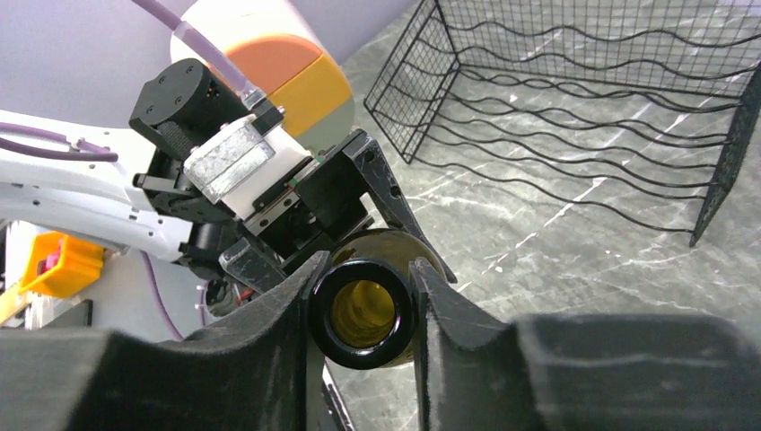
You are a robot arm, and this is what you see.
Q1. Tell me how far into the scene the bottle sits, measured from the camera.
[A] 11.9 centimeters
[B] 6.0 centimeters
A1. A

